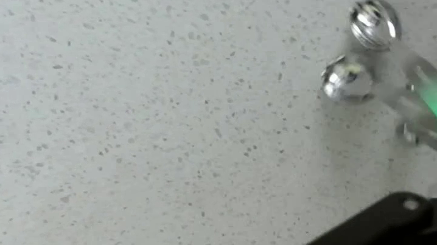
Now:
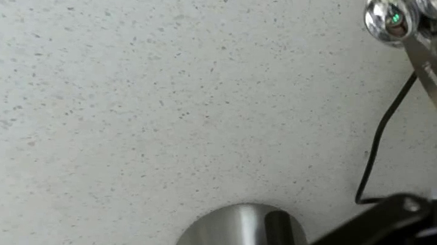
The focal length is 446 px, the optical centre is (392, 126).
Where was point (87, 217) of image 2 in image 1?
out of view
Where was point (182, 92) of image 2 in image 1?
[244, 113]
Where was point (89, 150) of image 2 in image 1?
[135, 207]
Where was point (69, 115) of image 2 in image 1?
[104, 155]
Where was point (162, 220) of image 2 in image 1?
out of view
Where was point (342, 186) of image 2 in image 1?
out of view
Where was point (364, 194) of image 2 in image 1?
out of view
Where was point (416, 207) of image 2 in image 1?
on the gripper
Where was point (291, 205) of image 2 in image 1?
out of view
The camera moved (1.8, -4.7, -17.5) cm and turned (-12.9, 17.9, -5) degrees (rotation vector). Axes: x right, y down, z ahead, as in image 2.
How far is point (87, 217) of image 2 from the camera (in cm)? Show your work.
Same point in image 1: out of view, so can't triangulate
Depth ≈ 45.8 cm
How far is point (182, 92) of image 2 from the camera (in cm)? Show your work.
Same point in image 1: (244, 113)
Lens distortion: small
With the camera's turn undone = (244, 113) rotated by (12.9, -17.9, 5) degrees = (61, -26)
Shift in x = 61 - 182 = -121 px
Pixels from centre = 61 - 392 = -331 px
Depth = (focal length * move right - pixels from centre * move ahead) / shift = (446 * 1.8 - (-331) * (-17.5)) / (-121) = (802.8 - 5792.5) / (-121) = -4989.7 / (-121) = 41.2 cm
